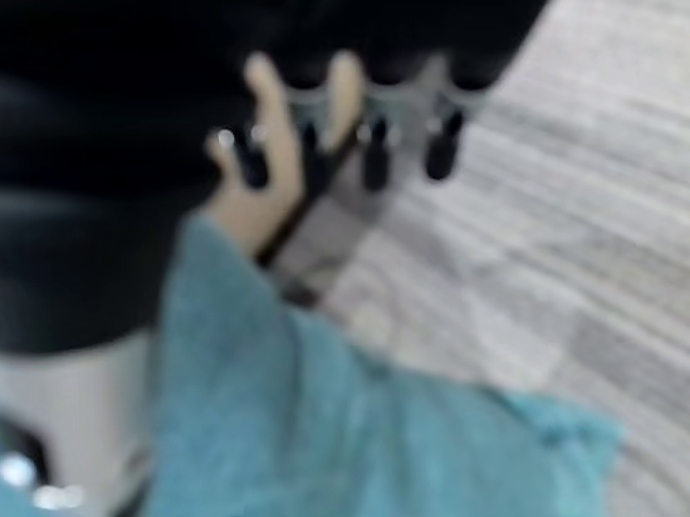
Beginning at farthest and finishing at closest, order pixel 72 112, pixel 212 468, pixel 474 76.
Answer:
pixel 212 468 > pixel 474 76 > pixel 72 112

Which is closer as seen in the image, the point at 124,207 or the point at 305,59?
the point at 124,207

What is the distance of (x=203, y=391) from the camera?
14.5 cm

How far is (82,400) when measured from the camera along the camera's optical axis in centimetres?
7.1

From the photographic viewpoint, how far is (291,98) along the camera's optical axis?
4.80 inches

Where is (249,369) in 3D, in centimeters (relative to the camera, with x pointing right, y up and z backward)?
(-3.4, -4.0, -15.6)

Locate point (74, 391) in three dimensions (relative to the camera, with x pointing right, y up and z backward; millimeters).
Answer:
(-43, -21, -70)

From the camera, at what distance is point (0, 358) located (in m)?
0.063

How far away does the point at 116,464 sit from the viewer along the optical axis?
0.266ft

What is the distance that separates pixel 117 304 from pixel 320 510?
0.401ft

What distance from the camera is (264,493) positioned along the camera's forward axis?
144 mm

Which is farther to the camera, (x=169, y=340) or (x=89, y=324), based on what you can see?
(x=169, y=340)

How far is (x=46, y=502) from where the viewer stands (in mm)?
80

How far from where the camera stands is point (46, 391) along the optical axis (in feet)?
0.225

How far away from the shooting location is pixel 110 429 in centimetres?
7.7

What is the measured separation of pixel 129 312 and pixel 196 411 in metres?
0.087

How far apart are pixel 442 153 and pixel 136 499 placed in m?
0.118

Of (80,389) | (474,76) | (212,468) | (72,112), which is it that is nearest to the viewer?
(72,112)

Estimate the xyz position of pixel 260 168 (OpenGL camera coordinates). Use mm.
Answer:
(-29, 31, -148)

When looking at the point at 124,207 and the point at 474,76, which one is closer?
the point at 124,207

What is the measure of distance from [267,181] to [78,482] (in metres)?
0.105
